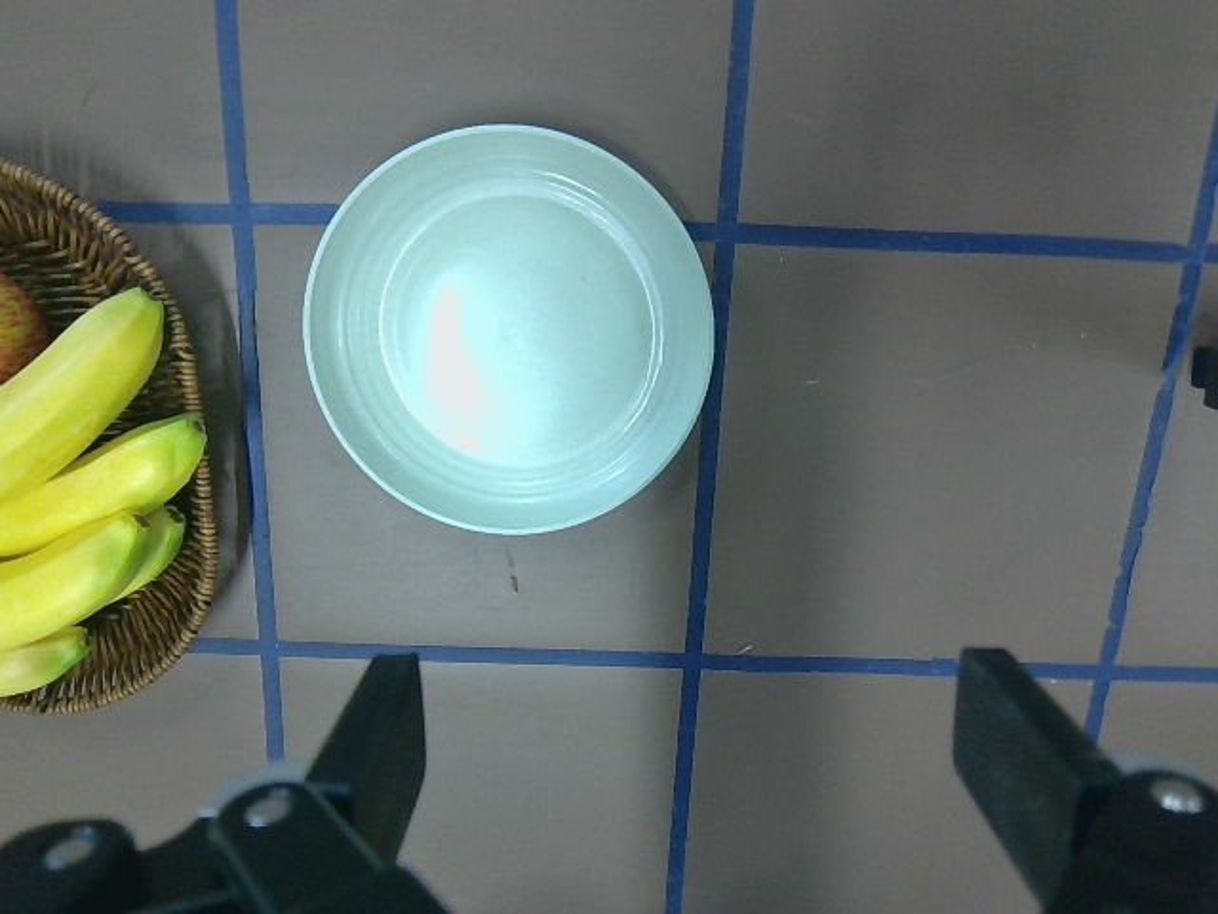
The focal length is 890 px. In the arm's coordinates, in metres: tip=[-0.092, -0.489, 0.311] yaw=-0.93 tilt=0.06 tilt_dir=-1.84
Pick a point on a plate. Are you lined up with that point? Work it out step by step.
Plate: pixel (509, 324)
Going straight down, the gripper lands at: (639, 382)
Error right in the picture ≈ -0.064 m
Error up in the picture ≈ 0.031 m
Picture right, in the arm's axes = (cos(yaw), sin(yaw)) = (cos(-0.93), sin(-0.93)) = (0.598, -0.802)
Picture up, in the arm's axes = (-sin(yaw), cos(yaw)) = (0.802, 0.598)
Move = error right × picture right + error up × picture up = -0.064 × (0.598, -0.802) + 0.031 × (0.802, 0.598) = (-0.013, 0.070) m
New position = tip + move = (-0.092, -0.489) + (-0.013, 0.070) = (-0.105, -0.419) m
Distance to move = √((-0.013)² + 0.070²) = 0.071 m
Lined up (within 0.02 m)? 0.071 ≥ 0.02, so no
